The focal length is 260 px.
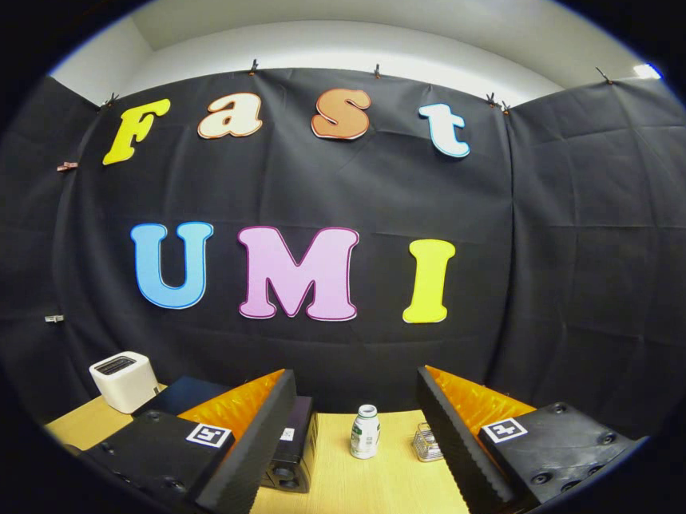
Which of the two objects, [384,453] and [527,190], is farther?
[527,190]

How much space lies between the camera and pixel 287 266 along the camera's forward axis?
2.637 feet

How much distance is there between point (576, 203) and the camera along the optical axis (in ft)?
2.115

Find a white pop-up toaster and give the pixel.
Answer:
(124, 380)

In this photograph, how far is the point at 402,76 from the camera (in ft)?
2.966

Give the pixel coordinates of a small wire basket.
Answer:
[426,443]

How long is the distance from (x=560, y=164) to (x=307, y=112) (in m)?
1.009

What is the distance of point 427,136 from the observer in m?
0.892

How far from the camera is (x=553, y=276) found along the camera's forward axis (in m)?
0.731

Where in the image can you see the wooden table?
[366,499]

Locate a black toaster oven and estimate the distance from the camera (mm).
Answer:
(295, 447), 301 mm

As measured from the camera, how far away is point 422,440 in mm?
435

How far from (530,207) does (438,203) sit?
0.407 meters

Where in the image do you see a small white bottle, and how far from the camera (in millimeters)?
[364,432], 446 millimeters

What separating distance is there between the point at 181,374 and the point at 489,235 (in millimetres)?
1322

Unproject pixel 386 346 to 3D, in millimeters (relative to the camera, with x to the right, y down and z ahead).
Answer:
(144, 351, 836)

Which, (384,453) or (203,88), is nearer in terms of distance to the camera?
(384,453)

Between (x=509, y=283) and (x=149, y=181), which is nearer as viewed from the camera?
(x=149, y=181)

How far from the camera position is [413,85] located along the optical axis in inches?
35.50

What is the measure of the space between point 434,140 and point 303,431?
1111 millimetres

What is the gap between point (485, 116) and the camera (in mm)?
947

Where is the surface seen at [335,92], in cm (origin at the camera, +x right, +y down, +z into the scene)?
(-4.3, -75.3, 84.6)
